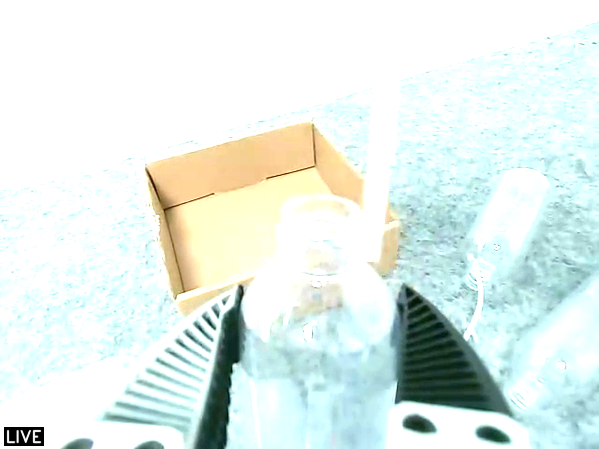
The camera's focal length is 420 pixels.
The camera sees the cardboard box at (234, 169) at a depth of 47.9cm.
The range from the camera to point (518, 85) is 59.5cm.
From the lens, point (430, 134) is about 53.7cm away.
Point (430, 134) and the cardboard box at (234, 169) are 25.4cm apart.
